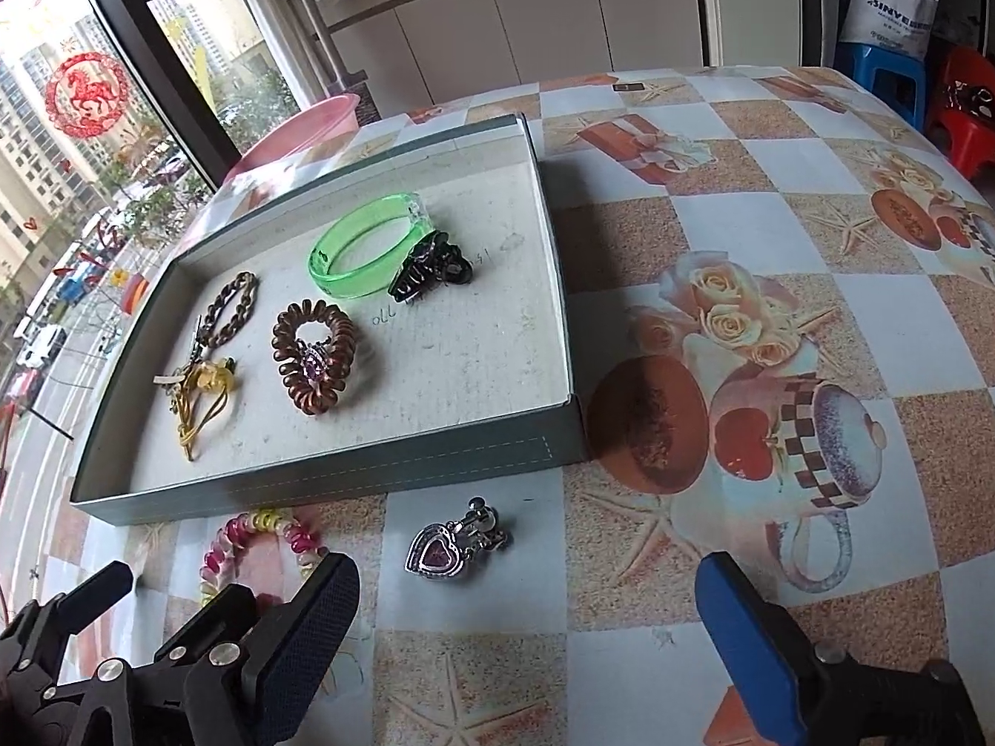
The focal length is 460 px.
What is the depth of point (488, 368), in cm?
17.2
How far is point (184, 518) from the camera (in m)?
0.18
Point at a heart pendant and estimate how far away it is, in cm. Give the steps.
Position in the image: (432, 556)
Edge pixels: (435, 524), (435, 577)
Size in the image = 577 − 524 = 53 px
Actual size ≈ 1.7 cm
Depth = focal length × actual size ÷ size in the image = 460 × 1.7 ÷ 53 = 14.8 cm
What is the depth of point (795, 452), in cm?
13.2
